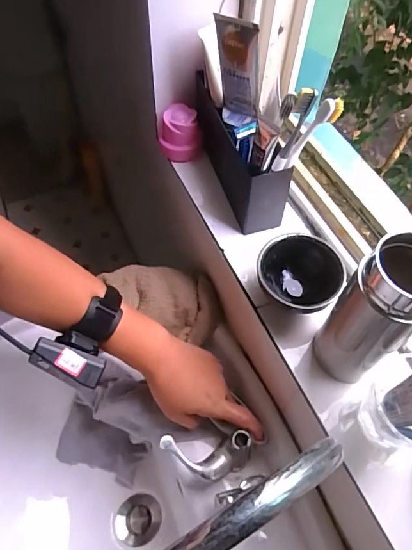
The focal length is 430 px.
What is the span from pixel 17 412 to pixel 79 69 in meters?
0.984

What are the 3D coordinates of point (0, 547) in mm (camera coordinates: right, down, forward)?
(-239, 317, 552)

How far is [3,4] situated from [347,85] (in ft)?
6.426

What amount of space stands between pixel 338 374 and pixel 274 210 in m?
0.187

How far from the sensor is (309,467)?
24.6 cm

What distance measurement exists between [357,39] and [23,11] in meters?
1.334

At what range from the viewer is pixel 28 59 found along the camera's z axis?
4.003 ft

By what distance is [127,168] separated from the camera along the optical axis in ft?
4.560

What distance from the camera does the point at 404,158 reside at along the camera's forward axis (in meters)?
2.220

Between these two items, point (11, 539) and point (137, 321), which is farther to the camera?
point (11, 539)

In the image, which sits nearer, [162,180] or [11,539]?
[11,539]

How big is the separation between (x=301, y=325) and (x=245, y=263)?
0.094 metres

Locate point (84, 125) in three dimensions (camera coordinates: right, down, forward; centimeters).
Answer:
(-37.8, -48.2, 133.8)

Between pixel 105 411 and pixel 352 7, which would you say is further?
pixel 352 7

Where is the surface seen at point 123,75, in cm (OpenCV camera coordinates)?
(-22.9, -57.2, 117.3)

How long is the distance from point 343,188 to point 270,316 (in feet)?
0.690

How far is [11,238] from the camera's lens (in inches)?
15.69

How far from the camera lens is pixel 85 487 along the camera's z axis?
623 millimetres

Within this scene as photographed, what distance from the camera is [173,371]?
18.54 inches

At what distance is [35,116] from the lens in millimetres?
1364

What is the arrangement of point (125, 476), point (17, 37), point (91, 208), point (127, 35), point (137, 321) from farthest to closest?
1. point (91, 208)
2. point (17, 37)
3. point (127, 35)
4. point (125, 476)
5. point (137, 321)

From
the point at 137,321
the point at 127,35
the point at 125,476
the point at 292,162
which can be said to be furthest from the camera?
the point at 127,35

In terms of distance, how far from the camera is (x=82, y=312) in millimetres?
431
